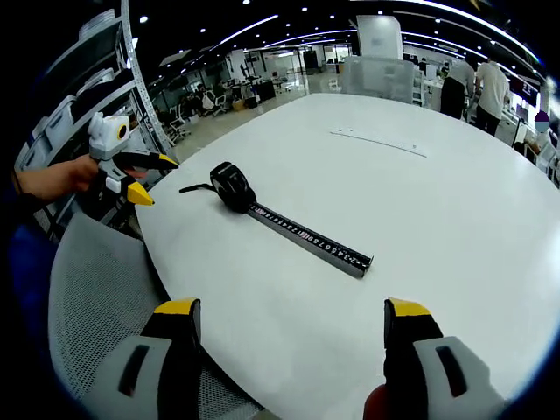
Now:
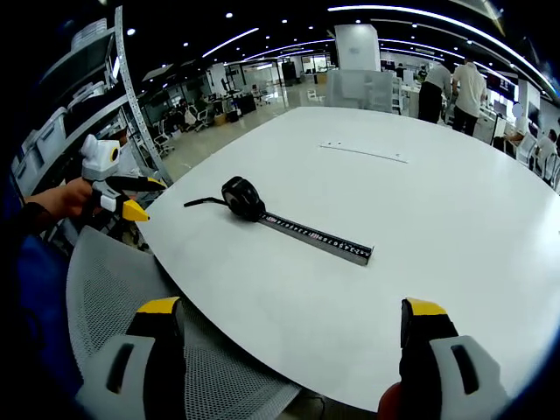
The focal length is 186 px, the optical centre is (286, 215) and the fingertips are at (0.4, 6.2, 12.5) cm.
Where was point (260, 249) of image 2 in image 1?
[247, 246]
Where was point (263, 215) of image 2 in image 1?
[252, 206]
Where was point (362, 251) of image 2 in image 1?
[359, 261]
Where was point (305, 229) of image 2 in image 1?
[295, 226]
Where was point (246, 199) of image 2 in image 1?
[232, 187]
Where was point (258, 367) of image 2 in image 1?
[223, 380]
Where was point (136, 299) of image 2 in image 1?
[120, 290]
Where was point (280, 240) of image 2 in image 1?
[268, 236]
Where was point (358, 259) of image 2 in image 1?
[353, 269]
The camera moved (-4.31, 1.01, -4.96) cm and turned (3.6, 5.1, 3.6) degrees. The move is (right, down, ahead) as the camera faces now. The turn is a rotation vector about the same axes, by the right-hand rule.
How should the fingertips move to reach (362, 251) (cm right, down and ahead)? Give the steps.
Same point in image 1: (359, 261)
Lens distortion: too large to triangulate
Depth by eye ≈ 27.3 cm
Right of the camera ≈ 12.0 cm
Down from the camera ≈ 5.7 cm
Offset = (right, down, depth) − fingertips = (12.0, 5.7, 27.3) − (0.4, 6.2, 12.5) = (11.6, -0.5, 14.8) cm
Is that point where the fingertips would close? no
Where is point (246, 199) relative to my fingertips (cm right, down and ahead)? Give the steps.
Same point in image 1: (232, 187)
Lens distortion: small
Corrected for the turn = (232, 187) rotated by (-3.6, -5.1, -3.6) degrees = (213, 202)
Disparity in x = 213 − 246 = -33 px
Pixels from centre = 213 − 286 = -73 px
Depth = (focal length × move right − pixels from centre × move ahead) / disparity = (186 × (-4.31) − (-73) × (-4.96)) / (-33) = (-801.66 − 362.08) / (-33) = -1163.74 / (-33) = 35.3 cm
Right of the camera ≈ -7.8 cm
Down from the camera ≈ -3.2 cm
Offset = (right, down, depth) − fingertips = (-7.8, -3.2, 35.3) − (0.4, 6.2, 12.5) = (-8.2, -9.4, 22.8) cm
Is that point where the fingertips would close? no
